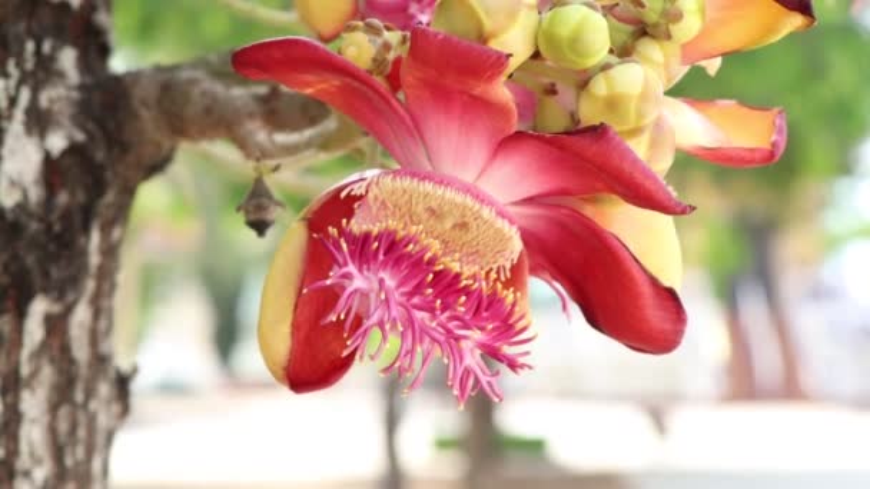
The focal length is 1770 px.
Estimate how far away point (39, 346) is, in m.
0.546
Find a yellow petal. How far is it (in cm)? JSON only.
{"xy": [281, 299], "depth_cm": 42.9}
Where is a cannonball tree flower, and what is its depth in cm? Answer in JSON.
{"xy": [448, 225], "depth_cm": 42.1}
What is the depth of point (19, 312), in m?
0.535
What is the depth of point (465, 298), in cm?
42.0
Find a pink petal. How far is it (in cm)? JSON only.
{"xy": [575, 170], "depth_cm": 40.0}
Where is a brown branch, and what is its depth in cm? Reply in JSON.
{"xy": [225, 110], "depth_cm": 55.0}
